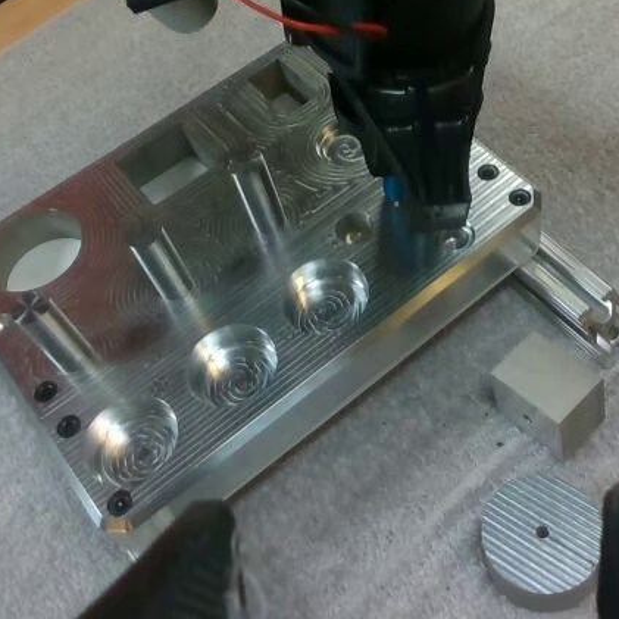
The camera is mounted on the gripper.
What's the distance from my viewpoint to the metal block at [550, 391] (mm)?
It's 386 mm away.
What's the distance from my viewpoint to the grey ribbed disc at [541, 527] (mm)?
It's 368 mm away.
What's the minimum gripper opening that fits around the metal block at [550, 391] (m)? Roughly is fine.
Something like 0.05 m.
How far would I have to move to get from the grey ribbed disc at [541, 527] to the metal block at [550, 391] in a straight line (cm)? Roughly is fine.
6 cm or so.
